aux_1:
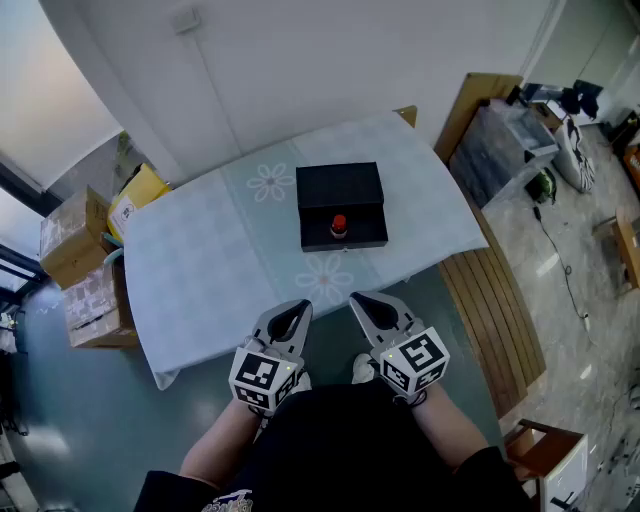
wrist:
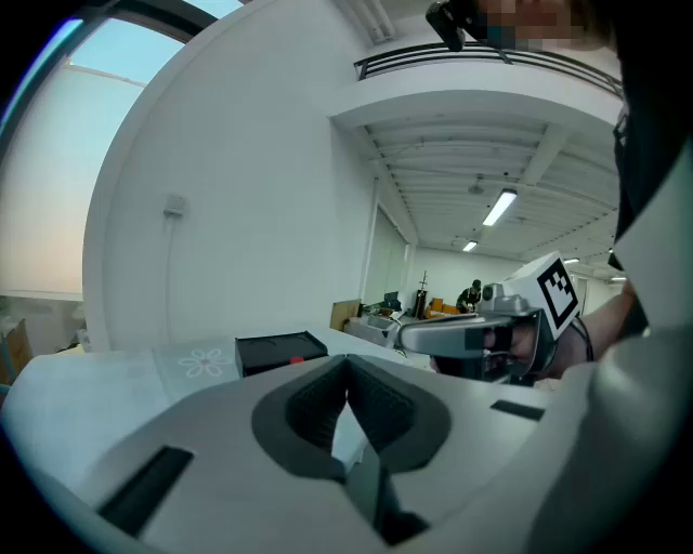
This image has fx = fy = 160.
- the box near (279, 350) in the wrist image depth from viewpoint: 41.5 centimetres
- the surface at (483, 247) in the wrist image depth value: 363.5 centimetres
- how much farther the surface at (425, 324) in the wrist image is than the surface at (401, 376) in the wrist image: 6.2 centimetres
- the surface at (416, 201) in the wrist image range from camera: 259.1 centimetres
